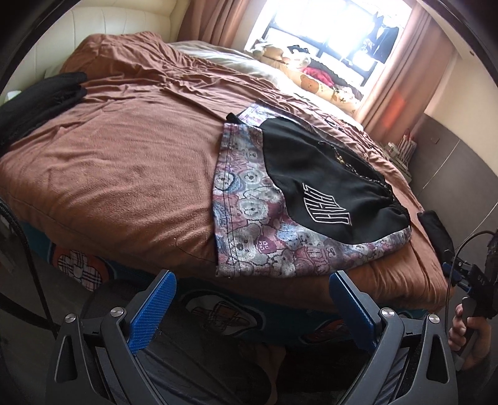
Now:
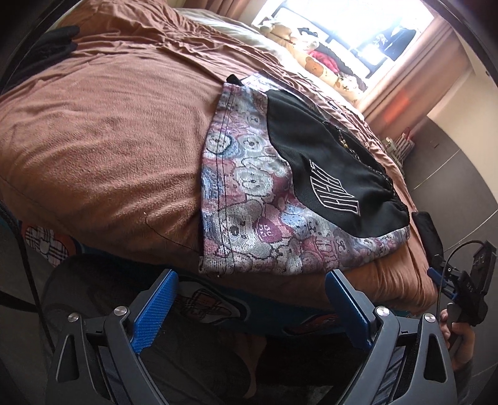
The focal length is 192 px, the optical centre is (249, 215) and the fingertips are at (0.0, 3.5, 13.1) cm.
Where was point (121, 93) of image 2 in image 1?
[139, 142]
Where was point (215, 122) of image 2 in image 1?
[220, 162]
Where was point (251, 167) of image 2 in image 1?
[251, 198]
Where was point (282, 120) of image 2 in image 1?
[277, 150]
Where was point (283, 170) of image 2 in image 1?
[277, 197]
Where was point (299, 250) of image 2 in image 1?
[292, 258]
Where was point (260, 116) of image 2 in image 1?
[257, 150]
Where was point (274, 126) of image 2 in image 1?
[270, 158]
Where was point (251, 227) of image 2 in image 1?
[252, 244]
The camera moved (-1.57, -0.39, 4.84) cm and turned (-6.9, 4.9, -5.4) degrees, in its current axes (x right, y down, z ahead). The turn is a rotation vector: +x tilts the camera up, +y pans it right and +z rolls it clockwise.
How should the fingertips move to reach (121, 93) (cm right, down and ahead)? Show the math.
Match in image 1: (139, 142)
Lens distortion: too large to triangulate
Depth ≈ 15.6 cm
Right of the camera ≈ -15.5 cm
Down from the camera ≈ -14.6 cm
Offset = (right, down, depth) - fingertips = (-15.5, -14.6, 15.6) - (0.0, 3.5, 13.1) = (-15.5, -18.1, 2.5) cm
Would closing now pinch that exact spot? no
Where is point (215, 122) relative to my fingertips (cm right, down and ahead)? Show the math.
Match in image 1: (220, 162)
Lens distortion: too large to triangulate
Depth ≈ 19.4 cm
Right of the camera ≈ -3.8 cm
Down from the camera ≈ -10.4 cm
Offset = (right, down, depth) - fingertips = (-3.8, -10.4, 19.4) - (0.0, 3.5, 13.1) = (-3.8, -13.9, 6.3) cm
Would closing now pinch that exact spot? no
